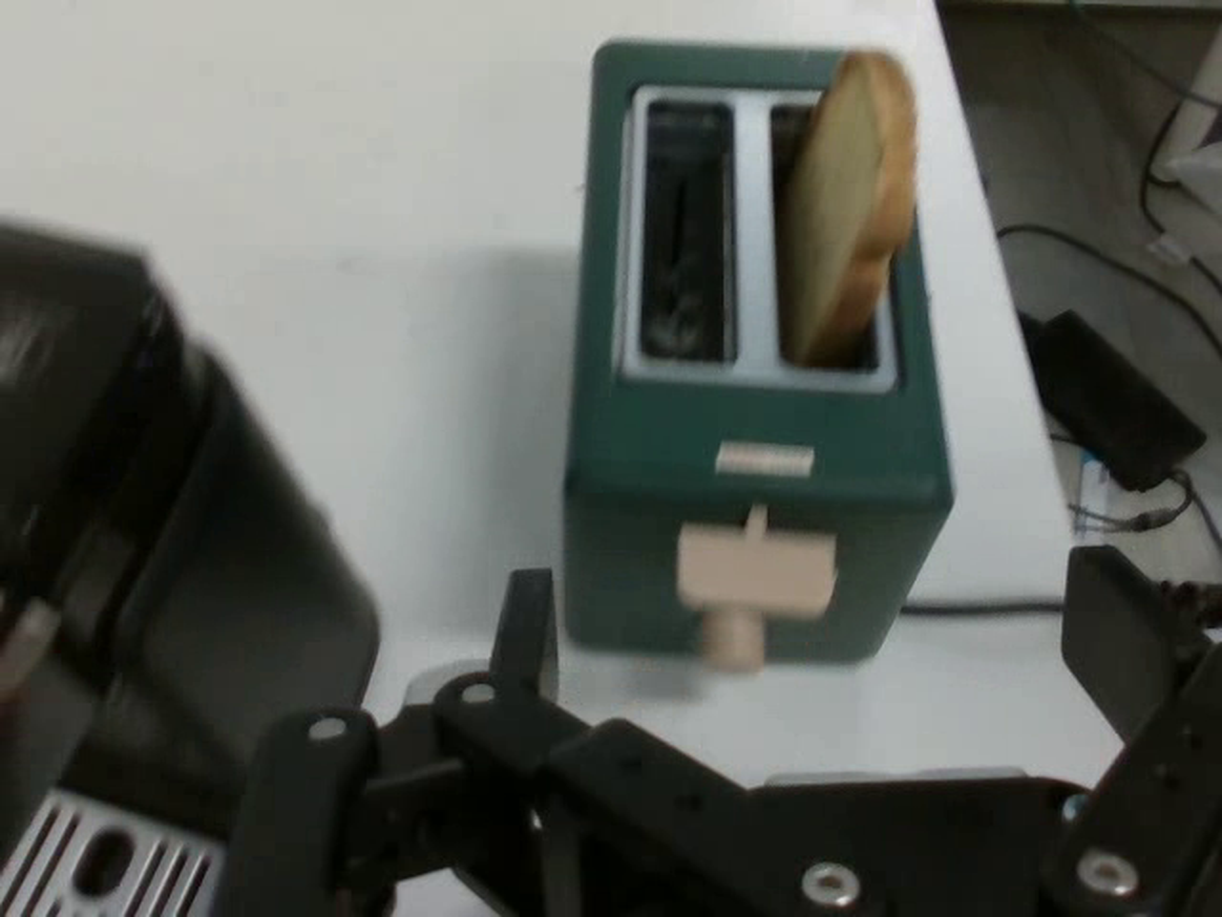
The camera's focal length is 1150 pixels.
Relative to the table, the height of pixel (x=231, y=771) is 0.084m.
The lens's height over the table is 0.470m.
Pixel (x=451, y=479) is 0.000m above the table.
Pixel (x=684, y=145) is 0.137m above the table.
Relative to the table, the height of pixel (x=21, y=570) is 0.226m.
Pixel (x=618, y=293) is 0.157m above the table.
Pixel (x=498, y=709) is 0.342m above the table.
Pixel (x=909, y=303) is 0.159m above the table.
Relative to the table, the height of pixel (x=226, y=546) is 0.159m.
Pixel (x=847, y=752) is 0.000m above the table.
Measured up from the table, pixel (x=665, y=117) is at 0.151m.
